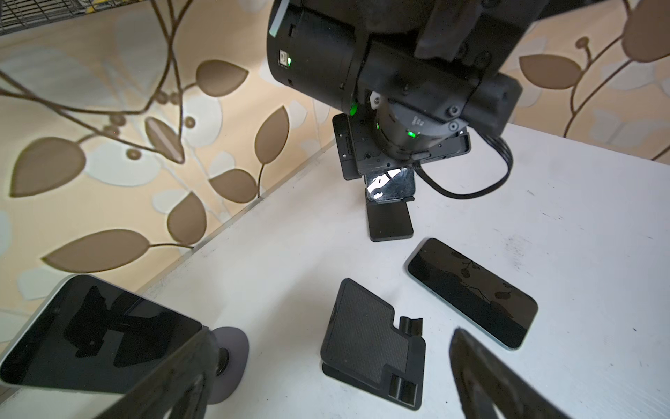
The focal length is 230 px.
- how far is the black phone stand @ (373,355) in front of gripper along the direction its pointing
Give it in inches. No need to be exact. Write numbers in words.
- three inches
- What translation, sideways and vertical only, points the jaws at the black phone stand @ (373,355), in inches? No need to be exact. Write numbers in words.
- right by one inch / down by five inches
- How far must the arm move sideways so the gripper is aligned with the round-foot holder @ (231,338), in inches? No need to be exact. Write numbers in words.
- left by six inches
